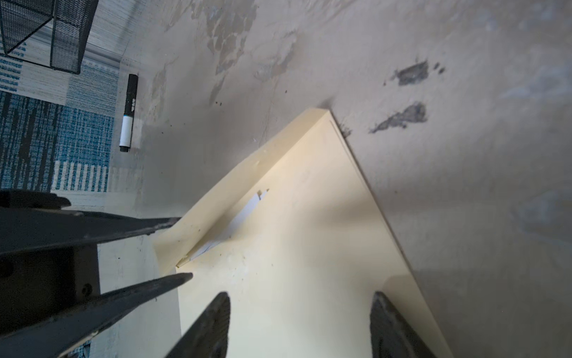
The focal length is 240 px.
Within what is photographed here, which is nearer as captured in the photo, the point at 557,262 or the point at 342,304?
the point at 557,262

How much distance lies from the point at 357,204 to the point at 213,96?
0.186 metres

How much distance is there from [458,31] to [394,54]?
25 mm

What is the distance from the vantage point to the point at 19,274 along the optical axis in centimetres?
13.2

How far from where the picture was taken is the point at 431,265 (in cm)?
8.7

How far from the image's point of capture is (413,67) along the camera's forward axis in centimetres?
9.8

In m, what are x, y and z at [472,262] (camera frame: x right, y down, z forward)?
(0.064, 0.027, 0.078)

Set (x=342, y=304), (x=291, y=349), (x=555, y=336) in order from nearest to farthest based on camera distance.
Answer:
(x=555, y=336) → (x=342, y=304) → (x=291, y=349)

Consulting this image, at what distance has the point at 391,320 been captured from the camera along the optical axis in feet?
0.251

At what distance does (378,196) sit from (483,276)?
0.044 m

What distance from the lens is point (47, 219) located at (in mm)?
134

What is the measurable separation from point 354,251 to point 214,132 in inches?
6.71

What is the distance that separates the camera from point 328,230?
122 millimetres

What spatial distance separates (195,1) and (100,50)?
61.6cm

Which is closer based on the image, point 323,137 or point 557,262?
point 557,262

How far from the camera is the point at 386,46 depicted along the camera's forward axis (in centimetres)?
10.8

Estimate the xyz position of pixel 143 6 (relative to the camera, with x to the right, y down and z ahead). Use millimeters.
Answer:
(-315, -358, 538)

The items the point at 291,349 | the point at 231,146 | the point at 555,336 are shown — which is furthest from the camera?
the point at 231,146

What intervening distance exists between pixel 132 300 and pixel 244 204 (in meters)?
0.083

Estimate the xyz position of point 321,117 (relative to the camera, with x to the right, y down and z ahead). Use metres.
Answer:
(0.021, -0.032, 0.132)

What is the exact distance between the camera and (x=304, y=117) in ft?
0.459

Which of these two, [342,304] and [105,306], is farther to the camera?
[105,306]

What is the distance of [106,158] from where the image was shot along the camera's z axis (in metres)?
0.720
